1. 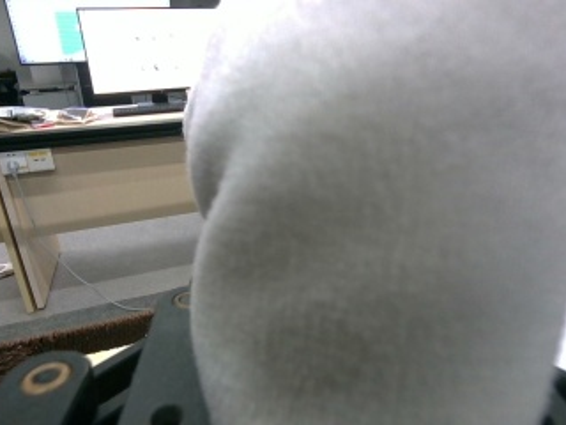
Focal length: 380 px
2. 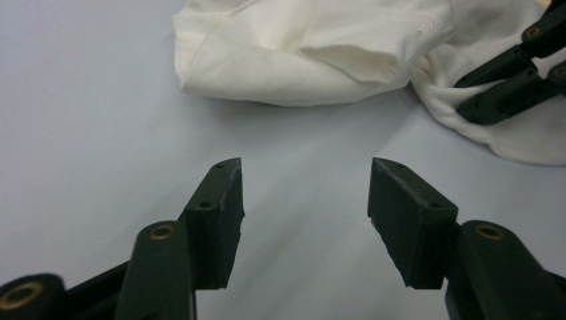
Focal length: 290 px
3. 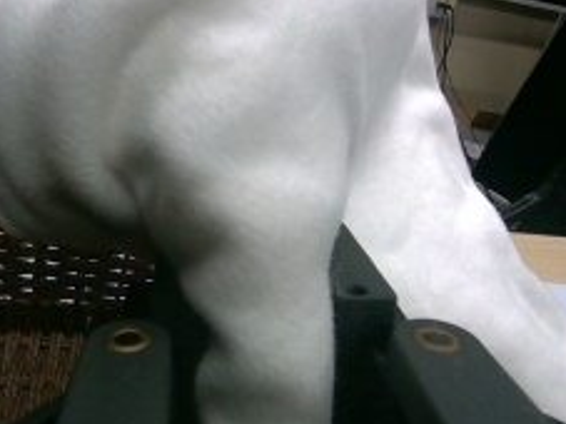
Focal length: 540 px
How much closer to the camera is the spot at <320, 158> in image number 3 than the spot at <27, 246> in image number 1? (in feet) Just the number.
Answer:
4.7
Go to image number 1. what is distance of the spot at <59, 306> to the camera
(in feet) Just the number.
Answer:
5.2
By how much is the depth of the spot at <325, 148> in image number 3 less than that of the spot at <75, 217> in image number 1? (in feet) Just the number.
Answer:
4.7
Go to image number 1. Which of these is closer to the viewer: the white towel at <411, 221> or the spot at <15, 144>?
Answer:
white towel at <411, 221>
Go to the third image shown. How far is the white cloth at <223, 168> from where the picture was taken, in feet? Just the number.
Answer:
0.2
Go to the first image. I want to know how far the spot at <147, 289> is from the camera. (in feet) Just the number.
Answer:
5.7
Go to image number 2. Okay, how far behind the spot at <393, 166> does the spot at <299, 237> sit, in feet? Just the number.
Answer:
0.2
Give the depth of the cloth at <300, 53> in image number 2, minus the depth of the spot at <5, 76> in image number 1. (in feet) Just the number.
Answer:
-12.6
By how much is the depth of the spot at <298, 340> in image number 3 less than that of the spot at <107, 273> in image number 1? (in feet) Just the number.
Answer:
5.8
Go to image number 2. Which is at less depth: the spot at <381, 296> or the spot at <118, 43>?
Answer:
spot at <381, 296>
